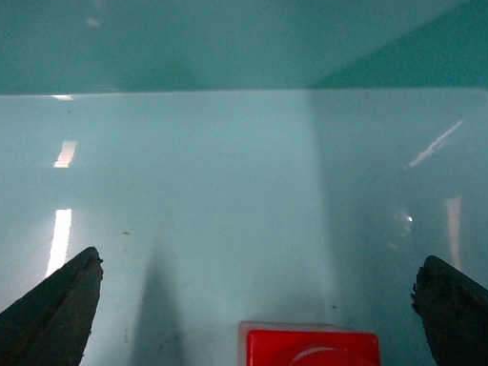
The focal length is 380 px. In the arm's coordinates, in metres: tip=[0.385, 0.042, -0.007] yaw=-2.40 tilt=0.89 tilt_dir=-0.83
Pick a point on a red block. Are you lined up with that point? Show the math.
Red block: pixel (314, 364)
Spot straight below the gripper: (250, 274)
Gap right in the picture ≈ 0.009 m
Gap up in the picture ≈ -0.022 m
Picture right, in the arm's axes = (cos(yaw), sin(yaw)) = (cos(-2.40), sin(-2.40)) = (-0.737, -0.675)
Picture up, in the arm's axes = (-sin(yaw), cos(yaw)) = (0.675, -0.737)
Move = gap right × picture right + gap up × picture up = 0.009 × (-0.737, -0.675) + (-0.022) × (0.675, -0.737) = (-0.021, 0.010) m
New position = tip + move = (0.385, 0.042) + (-0.021, 0.010) = (0.364, 0.052) m
Distance to move = √((-0.021)² + 0.010²) = 0.023 m
Lined up (within 0.02 m)? 0.023 ≥ 0.02, so no
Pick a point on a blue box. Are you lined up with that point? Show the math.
Blue box: pixel (200, 178)
Spot straight below the gripper: (250, 274)
Gap right in the picture ≈ -0.017 m
Gap up in the picture ≈ 0.033 m
Picture right, in the arm's axes = (cos(yaw), sin(yaw)) = (cos(-2.40), sin(-2.40)) = (-0.737, -0.675)
Picture up, in the arm's axes = (-sin(yaw), cos(yaw)) = (0.675, -0.737)
Move = gap right × picture right + gap up × picture up = -0.017 × (-0.737, -0.675) + 0.033 × (0.675, -0.737) = (0.035, -0.013) m
New position = tip + move = (0.385, 0.042) + (0.035, -0.013) = (0.420, 0.029) m
Distance to move = √(0.035² + (-0.013)²) = 0.037 m
Lined up (within 0.02 m)? 0.037 ≥ 0.02, so no
